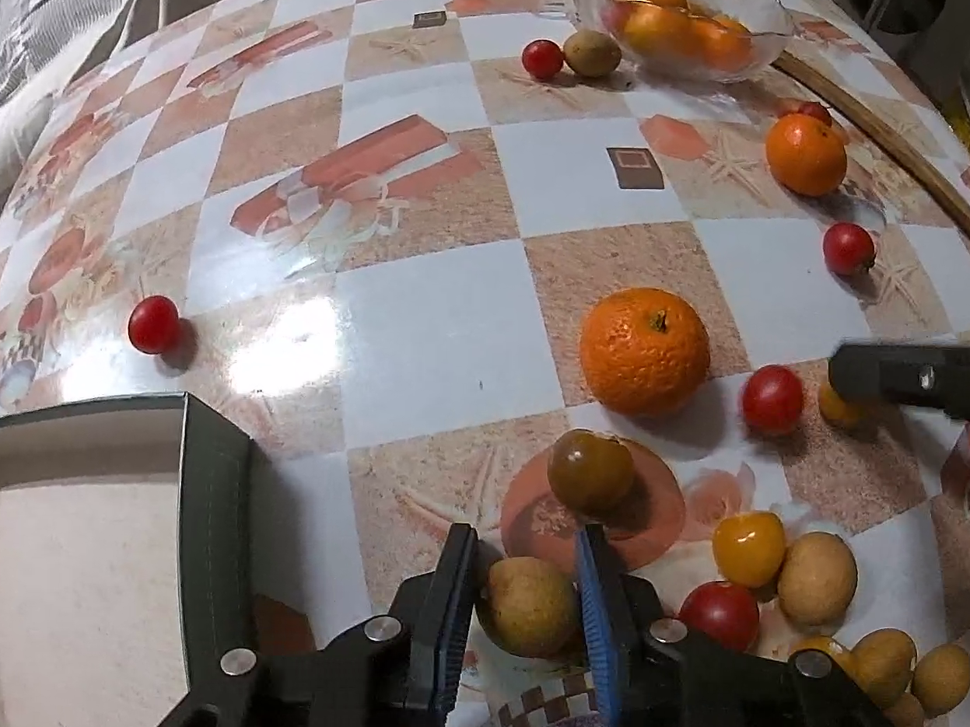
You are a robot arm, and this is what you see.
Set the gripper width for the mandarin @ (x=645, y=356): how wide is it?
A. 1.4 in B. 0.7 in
A. 1.4 in
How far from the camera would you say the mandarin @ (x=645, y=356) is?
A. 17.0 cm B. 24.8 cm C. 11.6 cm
C. 11.6 cm
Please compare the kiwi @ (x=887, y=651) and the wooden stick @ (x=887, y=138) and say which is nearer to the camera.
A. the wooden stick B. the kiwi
B. the kiwi
